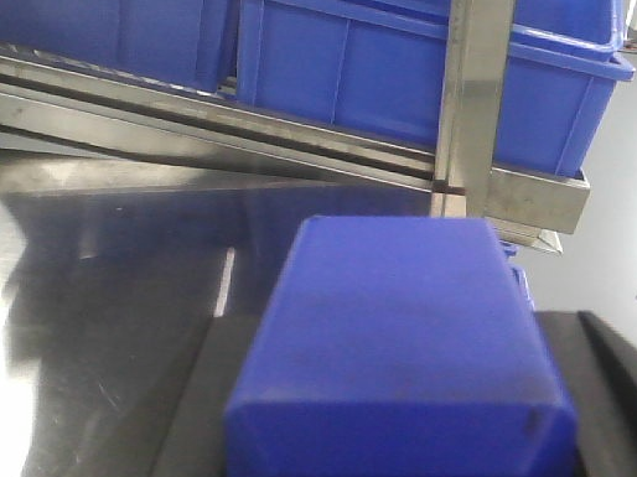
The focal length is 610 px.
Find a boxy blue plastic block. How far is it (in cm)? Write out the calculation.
Pixel: (399, 382)
Endpoints: (246, 361), (552, 361)
Size in the image = 552 − 246 = 306 px
True size ≈ 3.8 cm
Depth = focal length × true size ÷ size in the image = 610 × 3.8 ÷ 306 = 7.6 cm
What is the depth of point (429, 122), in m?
0.755
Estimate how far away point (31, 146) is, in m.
0.741
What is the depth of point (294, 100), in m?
0.760
